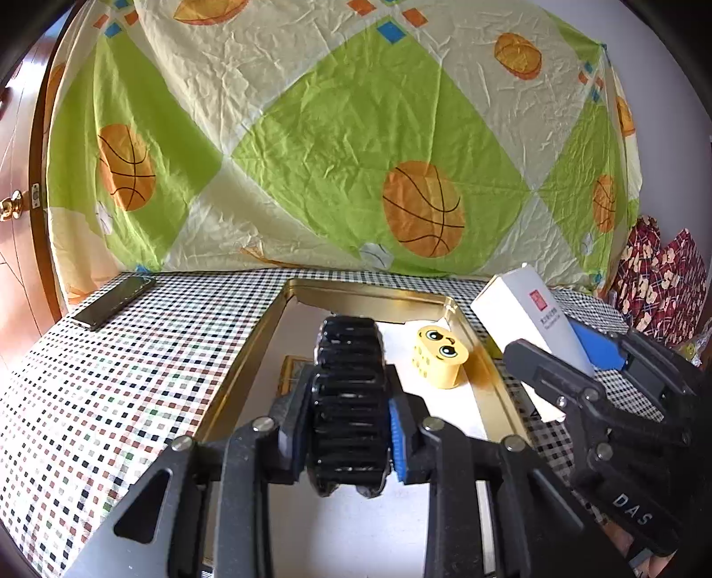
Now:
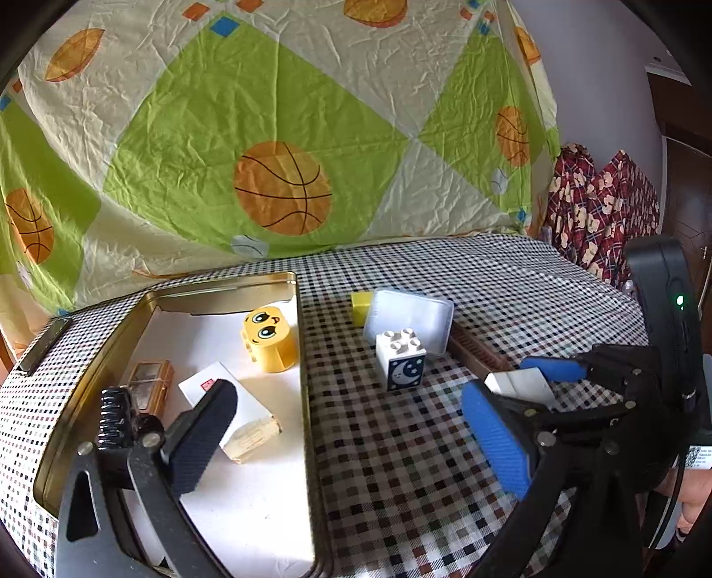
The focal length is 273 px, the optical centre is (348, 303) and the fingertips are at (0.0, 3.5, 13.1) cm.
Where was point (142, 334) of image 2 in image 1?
[279, 322]
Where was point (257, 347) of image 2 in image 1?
[440, 364]
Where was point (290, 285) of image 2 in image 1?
[445, 309]
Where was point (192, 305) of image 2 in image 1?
[332, 303]
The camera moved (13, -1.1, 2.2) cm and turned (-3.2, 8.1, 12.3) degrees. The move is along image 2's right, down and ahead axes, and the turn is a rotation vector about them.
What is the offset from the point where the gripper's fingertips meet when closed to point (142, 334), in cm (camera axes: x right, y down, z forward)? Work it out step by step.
In image 1: (279, 322)
Lens distortion: too large to triangulate
Depth by eye ≈ 24.9 cm
Right of the camera ≈ -23.9 cm
Down from the camera ≈ 3.5 cm
From the fingertips = (right, down, depth) − fingertips = (-23.9, 3.5, 24.9) − (0.0, 3.5, 13.1) = (-23.9, 0.0, 11.8) cm
Between the fingers? no
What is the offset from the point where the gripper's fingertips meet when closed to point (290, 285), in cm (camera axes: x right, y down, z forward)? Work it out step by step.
In image 1: (445, 309)
Lens distortion: small
With the camera's turn undone = (445, 309) rotated by (3.2, -8.1, -12.3) degrees = (401, 278)
Disparity in x = 401 − 290 = 111 px
Pixels from centre = 401 − 348 = 53 px
Depth = (focal length × move right − pixels from centre × move ahead) / disparity = (273 × 13 − 53 × 2.2) / 111 = (3549 − 116.6) / 111 = 3432.4 / 111 = 30.9 cm
Right of the camera = (x − centre x) × depth / focal length = (290 − 348) × 30.9 / 273 = -6.6 cm
Down from the camera = (y − centre y) × depth / focal length = (285 − 303) × 30.9 / 273 = -2.0 cm
From the fingertips = (right, down, depth) − fingertips = (-6.6, -2.0, 30.9) − (0.0, 3.5, 13.1) = (-6.6, -5.5, 17.8) cm
Between the fingers? no
